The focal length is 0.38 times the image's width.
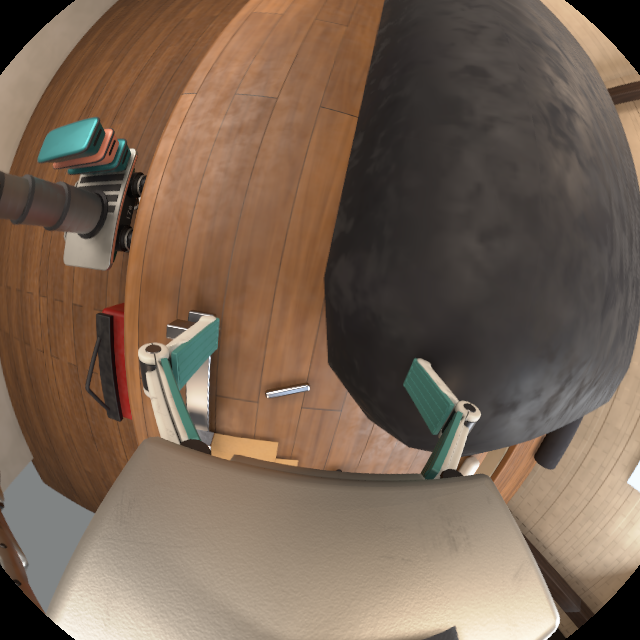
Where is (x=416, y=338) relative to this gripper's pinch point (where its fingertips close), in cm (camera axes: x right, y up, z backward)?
(7.5, 1.1, -0.1)

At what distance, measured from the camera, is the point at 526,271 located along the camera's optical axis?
0.118 meters

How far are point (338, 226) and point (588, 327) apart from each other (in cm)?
27.3

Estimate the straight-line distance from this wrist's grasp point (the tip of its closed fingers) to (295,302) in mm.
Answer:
325

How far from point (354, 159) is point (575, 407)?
1.351 feet

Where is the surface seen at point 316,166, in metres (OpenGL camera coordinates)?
(-0.007, 0.317, -0.433)

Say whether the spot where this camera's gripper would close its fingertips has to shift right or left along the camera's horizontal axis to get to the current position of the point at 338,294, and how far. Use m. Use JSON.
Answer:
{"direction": "right", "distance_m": 0.021}

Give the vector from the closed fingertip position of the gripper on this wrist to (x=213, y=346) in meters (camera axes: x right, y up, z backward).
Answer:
(-0.072, 0.006, 0.012)

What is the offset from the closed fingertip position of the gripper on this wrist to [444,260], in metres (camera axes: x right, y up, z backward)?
(0.090, 0.066, 0.019)

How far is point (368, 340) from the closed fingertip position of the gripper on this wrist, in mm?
60

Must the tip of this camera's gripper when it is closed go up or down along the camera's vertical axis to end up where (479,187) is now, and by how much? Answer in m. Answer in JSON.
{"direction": "up", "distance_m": 0.120}

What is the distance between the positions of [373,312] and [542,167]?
0.189m

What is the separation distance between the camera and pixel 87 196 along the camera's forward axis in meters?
0.474

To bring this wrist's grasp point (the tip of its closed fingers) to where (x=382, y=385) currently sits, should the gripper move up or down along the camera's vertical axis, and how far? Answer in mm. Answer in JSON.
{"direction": "down", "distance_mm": 32}

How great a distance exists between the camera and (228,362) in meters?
0.488

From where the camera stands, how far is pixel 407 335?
0.176 meters

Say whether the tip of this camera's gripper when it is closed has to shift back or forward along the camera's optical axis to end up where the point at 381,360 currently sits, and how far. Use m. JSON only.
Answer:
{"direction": "forward", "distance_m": 0.026}

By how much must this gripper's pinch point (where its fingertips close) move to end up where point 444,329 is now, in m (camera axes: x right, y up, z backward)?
(0.091, 0.018, 0.014)

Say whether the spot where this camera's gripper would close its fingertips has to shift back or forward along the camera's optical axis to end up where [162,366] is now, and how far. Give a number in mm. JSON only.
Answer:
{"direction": "back", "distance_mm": 76}

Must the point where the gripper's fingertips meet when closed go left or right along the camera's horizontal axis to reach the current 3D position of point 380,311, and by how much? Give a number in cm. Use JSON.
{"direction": "right", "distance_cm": 5.0}
